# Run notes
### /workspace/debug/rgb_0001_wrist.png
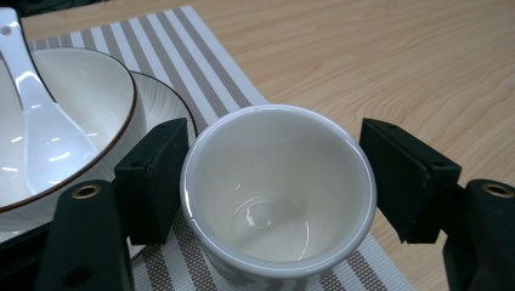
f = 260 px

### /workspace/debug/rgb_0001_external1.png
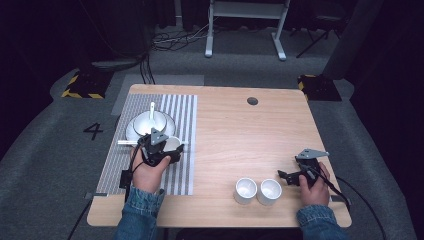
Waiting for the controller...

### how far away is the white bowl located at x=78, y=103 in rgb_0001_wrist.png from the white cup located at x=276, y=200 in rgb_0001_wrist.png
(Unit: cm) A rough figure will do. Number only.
15

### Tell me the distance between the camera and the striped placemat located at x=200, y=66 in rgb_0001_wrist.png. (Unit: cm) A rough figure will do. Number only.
28

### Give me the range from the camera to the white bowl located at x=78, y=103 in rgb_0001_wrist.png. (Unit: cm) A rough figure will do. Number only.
18

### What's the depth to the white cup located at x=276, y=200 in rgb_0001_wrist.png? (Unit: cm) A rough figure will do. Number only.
13

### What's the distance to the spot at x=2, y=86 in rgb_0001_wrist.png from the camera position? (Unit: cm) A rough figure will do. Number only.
17

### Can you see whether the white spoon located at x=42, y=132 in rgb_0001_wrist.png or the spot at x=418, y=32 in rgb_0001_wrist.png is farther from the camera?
spot at x=418, y=32 in rgb_0001_wrist.png

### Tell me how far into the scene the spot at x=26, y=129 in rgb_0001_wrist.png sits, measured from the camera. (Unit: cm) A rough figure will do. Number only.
16

